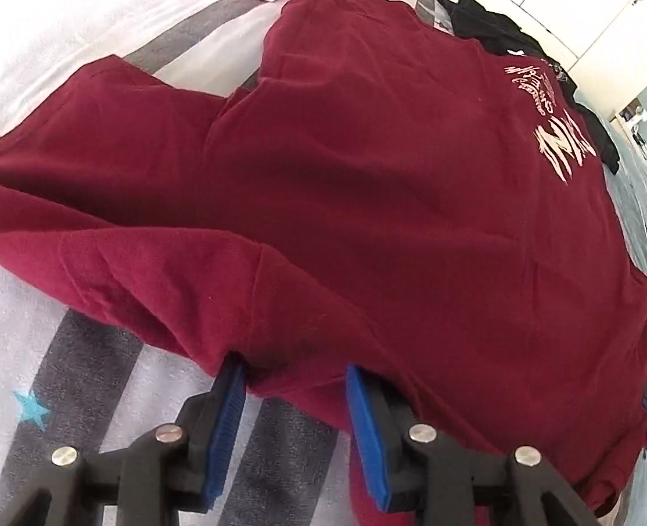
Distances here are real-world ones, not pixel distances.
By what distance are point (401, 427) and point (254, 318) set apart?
0.196 ft

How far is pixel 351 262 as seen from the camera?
0.629ft

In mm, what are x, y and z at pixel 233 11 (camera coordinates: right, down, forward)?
(-85, -255, 293)

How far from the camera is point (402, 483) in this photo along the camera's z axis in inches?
2.70

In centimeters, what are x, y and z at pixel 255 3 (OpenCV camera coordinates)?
(-6.7, -28.1, 31.3)

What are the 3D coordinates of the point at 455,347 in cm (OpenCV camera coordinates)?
(7.5, 4.7, 19.3)

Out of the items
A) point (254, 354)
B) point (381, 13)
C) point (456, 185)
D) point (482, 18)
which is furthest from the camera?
point (482, 18)

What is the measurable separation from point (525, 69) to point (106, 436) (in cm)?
66.6

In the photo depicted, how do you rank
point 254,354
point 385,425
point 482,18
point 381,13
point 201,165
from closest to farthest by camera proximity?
point 385,425 → point 254,354 → point 201,165 → point 381,13 → point 482,18

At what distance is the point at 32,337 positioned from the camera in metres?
0.125

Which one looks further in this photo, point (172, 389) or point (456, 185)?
point (456, 185)

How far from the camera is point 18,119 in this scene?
0.165 m

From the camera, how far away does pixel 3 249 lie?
11.9 cm

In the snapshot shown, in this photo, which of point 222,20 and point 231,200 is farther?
point 222,20

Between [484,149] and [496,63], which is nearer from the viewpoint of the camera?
[484,149]

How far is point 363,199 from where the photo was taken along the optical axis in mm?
213

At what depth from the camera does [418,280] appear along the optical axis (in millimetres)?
203

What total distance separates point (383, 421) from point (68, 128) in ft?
0.705

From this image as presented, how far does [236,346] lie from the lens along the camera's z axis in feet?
0.393

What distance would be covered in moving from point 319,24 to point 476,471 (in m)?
0.369

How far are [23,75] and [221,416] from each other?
296mm

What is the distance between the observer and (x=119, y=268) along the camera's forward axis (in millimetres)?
122

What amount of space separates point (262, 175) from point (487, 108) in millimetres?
301
